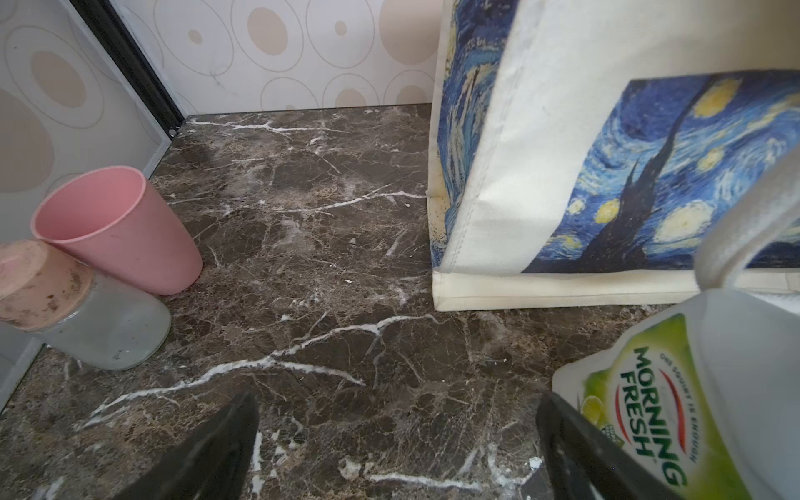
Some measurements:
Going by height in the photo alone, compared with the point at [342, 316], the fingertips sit lower.
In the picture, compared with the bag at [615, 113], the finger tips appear lower.
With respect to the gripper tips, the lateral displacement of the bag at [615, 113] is 0.099 metres to the right.
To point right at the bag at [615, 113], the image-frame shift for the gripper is up.
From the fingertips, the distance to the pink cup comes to 0.249 metres.
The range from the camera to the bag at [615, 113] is 0.127 metres.
